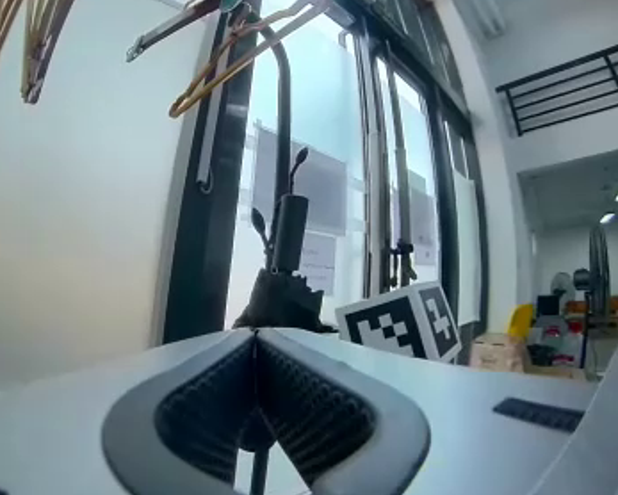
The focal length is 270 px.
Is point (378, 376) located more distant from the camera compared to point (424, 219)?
No.
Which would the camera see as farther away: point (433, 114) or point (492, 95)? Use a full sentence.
Depth comparison of point (433, 114) and point (492, 95): the farther is point (492, 95).
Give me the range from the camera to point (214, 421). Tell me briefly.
The scene depth at point (214, 421) is 0.08 meters.
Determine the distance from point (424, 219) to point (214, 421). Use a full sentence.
Point (214, 421) lies at a distance from point (424, 219) of about 1.59 meters.
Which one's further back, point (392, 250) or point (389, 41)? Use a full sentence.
In terms of distance to the camera, between point (392, 250) and point (389, 41) the larger belongs to point (389, 41).
